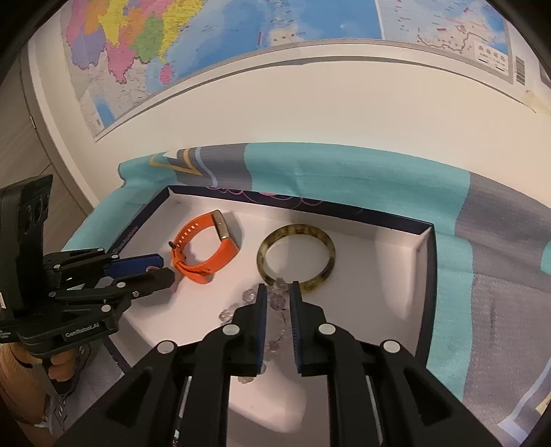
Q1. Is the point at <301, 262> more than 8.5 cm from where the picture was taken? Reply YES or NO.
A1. YES

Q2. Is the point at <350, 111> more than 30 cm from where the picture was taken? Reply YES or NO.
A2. NO

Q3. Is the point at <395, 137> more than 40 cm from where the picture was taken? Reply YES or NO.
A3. NO

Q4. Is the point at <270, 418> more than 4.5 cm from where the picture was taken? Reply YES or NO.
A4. YES

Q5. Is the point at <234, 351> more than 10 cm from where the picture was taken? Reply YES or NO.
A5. NO

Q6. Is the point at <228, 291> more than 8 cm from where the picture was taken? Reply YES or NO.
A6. YES

